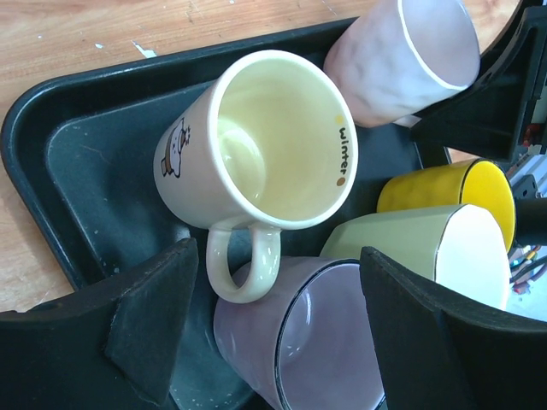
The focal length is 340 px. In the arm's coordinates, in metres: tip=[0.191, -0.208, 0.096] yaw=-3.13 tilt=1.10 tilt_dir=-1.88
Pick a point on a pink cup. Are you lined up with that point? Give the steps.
Pink cup: pixel (299, 343)
Going straight down, the gripper lands at: (271, 249)
Offset right in the image ≈ 0.072 m
Offset up in the image ≈ -0.068 m
Image right, in the arm's axes = (cos(yaw), sin(yaw)) = (cos(-3.13), sin(-3.13)) = (-1.000, -0.012)
Image up, in the arm's axes = (-sin(yaw), cos(yaw)) = (0.012, -1.000)
Move = offset right × image right + offset up × image up = 0.072 × (-1.000, -0.012) + (-0.068) × (0.012, -1.000) = (-0.073, 0.067) m
Target = tip + move = (0.191, -0.208) + (-0.073, 0.067) = (0.118, -0.141) m
Distance to move = √((-0.073)² + 0.067²) = 0.099 m
Lined up (within 0.02 m)? 0.099 ≥ 0.02, so no
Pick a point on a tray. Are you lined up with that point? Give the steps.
Tray: pixel (82, 132)
Going straight down, the gripper lands at: (271, 249)
Offset right in the image ≈ -0.079 m
Offset up in the image ≈ 0.063 m
Image right, in the arm's axes = (cos(yaw), sin(yaw)) = (cos(-3.13), sin(-3.13)) = (-1.000, -0.012)
Image up, in the arm's axes = (-sin(yaw), cos(yaw)) = (0.012, -1.000)
Move = offset right × image right + offset up × image up = -0.079 × (-1.000, -0.012) + 0.063 × (0.012, -1.000) = (0.080, -0.062) m
Target = tip + move = (0.191, -0.208) + (0.080, -0.062) = (0.271, -0.270) m
Distance to move = √(0.080² + (-0.062)²) = 0.101 m
Lined up (within 0.02 m)? 0.101 ≥ 0.02, so no
